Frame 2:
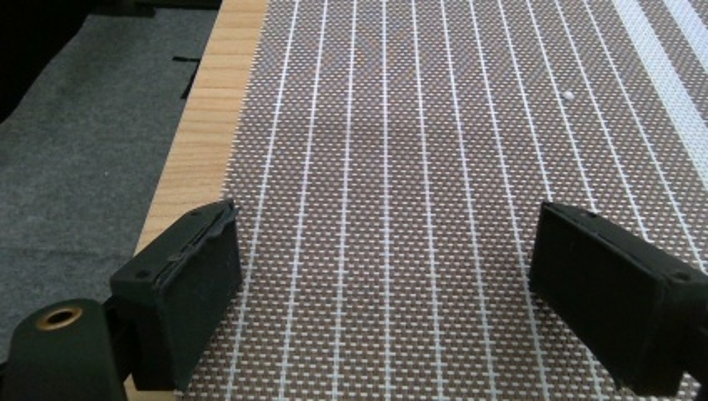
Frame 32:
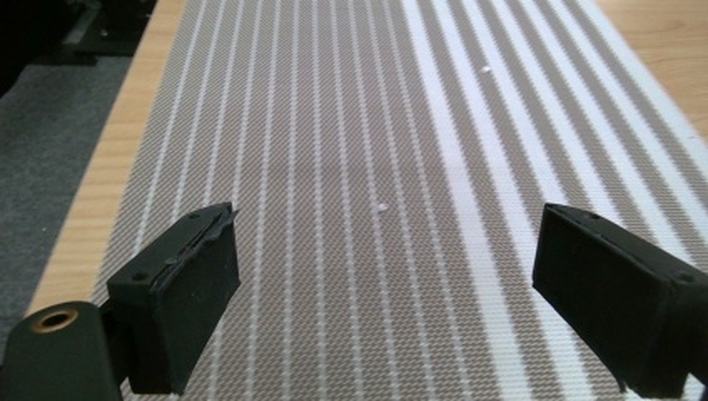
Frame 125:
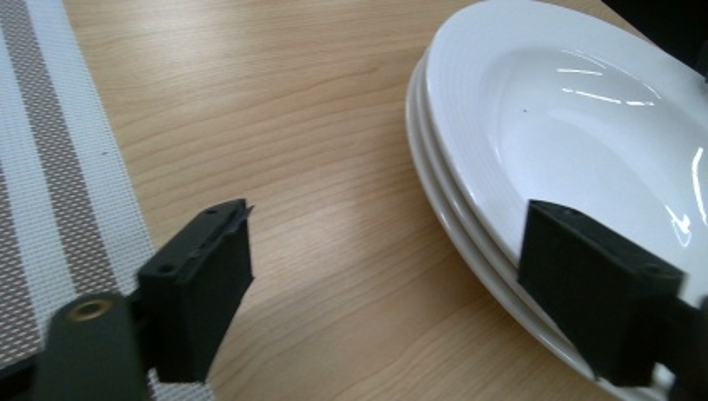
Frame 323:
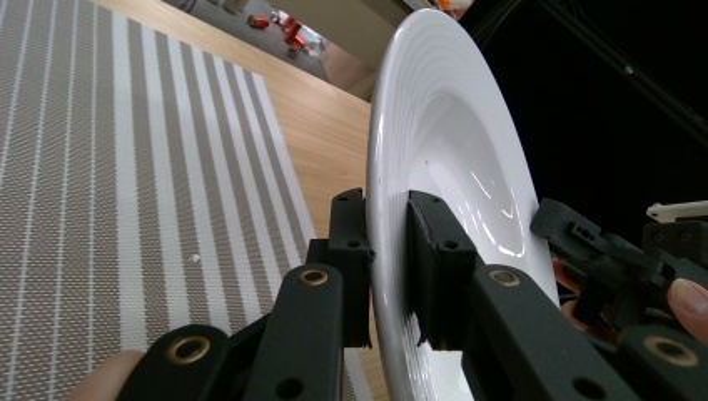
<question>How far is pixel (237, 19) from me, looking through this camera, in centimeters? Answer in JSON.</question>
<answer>{"answer_cm": 225.4}</answer>
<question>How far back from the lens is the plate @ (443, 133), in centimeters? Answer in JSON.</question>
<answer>{"answer_cm": 19.2}</answer>
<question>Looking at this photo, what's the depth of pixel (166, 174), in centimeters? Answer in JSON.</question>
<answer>{"answer_cm": 24.6}</answer>
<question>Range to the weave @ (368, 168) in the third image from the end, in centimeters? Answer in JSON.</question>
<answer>{"answer_cm": 17.9}</answer>
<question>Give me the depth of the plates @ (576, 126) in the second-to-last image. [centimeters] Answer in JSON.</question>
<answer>{"answer_cm": 20.5}</answer>
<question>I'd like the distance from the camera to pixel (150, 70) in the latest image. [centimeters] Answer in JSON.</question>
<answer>{"answer_cm": 29.6}</answer>
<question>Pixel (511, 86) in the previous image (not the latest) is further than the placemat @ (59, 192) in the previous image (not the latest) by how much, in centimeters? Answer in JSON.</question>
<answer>{"answer_cm": 5.9}</answer>
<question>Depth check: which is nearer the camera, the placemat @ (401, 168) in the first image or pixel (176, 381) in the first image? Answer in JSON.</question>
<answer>{"answer": "pixel (176, 381) in the first image"}</answer>
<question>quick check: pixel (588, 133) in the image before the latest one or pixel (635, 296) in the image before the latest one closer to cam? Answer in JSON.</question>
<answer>{"answer": "pixel (635, 296) in the image before the latest one"}</answer>
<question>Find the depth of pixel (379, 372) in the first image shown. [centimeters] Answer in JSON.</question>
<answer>{"answer_cm": 8.9}</answer>
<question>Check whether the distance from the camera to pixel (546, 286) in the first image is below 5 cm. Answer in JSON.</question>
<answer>{"answer": false}</answer>
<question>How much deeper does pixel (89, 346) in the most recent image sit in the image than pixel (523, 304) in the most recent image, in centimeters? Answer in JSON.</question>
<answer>{"answer_cm": 10.0}</answer>
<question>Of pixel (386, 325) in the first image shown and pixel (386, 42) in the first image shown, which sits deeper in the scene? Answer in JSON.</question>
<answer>{"answer": "pixel (386, 42) in the first image shown"}</answer>
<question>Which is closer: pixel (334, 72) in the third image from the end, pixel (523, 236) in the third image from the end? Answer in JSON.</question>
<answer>{"answer": "pixel (523, 236) in the third image from the end"}</answer>
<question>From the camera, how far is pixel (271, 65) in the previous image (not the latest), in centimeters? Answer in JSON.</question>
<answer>{"answer_cm": 19.8}</answer>
